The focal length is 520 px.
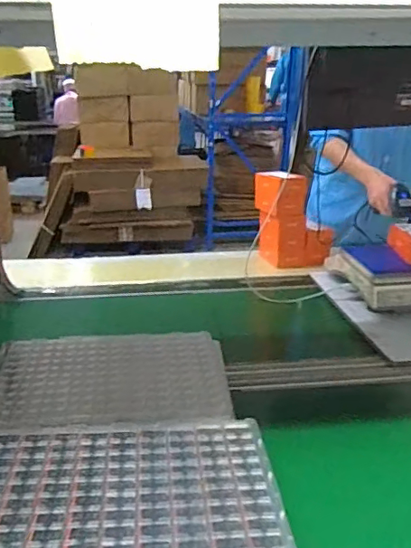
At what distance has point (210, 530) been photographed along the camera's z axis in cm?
66.3

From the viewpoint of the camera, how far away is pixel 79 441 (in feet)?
2.692

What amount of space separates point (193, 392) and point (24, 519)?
38.5cm

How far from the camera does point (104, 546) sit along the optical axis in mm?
633

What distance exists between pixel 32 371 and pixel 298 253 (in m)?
0.961

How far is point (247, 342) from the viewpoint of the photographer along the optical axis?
1578mm

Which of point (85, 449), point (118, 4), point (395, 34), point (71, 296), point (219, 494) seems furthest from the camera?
point (71, 296)

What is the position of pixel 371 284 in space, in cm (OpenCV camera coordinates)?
(41.0, 2.9, 131.7)

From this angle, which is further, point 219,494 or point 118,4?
point 219,494

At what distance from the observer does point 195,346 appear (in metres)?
1.132

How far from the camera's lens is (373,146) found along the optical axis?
183.7 centimetres

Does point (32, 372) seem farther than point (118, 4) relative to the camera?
Yes

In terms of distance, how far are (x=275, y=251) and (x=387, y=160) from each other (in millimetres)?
532

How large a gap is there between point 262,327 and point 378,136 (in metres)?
0.750

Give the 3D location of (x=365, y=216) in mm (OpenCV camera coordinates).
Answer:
(545, -192, 1841)

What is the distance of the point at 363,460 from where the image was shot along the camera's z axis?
1170 millimetres

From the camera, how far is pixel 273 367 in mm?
1134

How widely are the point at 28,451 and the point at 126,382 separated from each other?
0.781 feet

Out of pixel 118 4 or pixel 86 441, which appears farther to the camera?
pixel 86 441

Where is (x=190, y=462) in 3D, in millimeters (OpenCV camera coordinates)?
(-24, 289, 780)

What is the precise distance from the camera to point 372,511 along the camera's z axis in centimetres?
115.0

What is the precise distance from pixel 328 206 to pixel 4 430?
1334 millimetres

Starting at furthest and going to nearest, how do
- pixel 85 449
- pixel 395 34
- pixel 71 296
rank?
1. pixel 71 296
2. pixel 395 34
3. pixel 85 449
